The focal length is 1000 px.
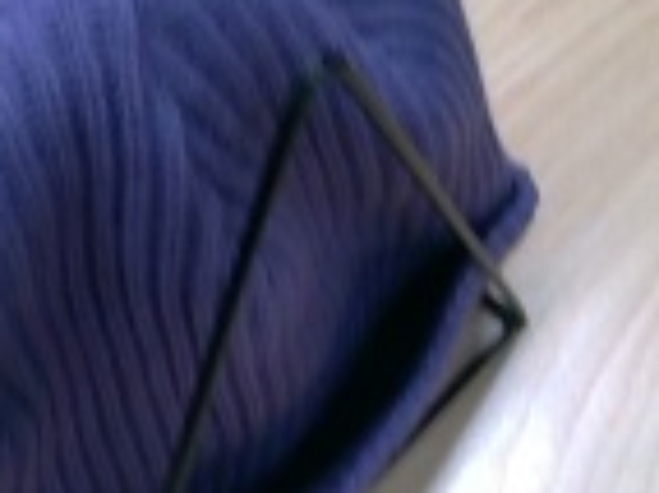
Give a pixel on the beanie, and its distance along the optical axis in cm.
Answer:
(131, 260), 16.6 cm

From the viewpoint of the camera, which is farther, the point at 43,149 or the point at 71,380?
the point at 71,380

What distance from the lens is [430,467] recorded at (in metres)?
0.302

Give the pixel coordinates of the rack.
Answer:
(214,361)

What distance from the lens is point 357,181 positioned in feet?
0.701

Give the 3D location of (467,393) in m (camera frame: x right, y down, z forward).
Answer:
(0.041, 0.046, 0.317)

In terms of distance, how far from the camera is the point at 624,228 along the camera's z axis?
0.357m

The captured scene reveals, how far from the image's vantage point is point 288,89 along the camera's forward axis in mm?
173

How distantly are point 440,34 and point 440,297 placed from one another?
3.09 inches

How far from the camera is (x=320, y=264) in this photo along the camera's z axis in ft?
0.721

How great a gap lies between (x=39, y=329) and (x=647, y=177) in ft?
0.871

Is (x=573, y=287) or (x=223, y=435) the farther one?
(x=573, y=287)

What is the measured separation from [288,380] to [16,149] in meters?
0.103

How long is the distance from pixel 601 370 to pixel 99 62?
0.715 feet

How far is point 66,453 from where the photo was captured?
0.601ft

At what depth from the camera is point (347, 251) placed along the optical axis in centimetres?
22.8

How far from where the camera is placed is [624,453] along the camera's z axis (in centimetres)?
30.6

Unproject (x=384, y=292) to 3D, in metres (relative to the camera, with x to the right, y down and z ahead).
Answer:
(0.013, 0.012, 0.256)

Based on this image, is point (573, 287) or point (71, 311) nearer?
point (71, 311)
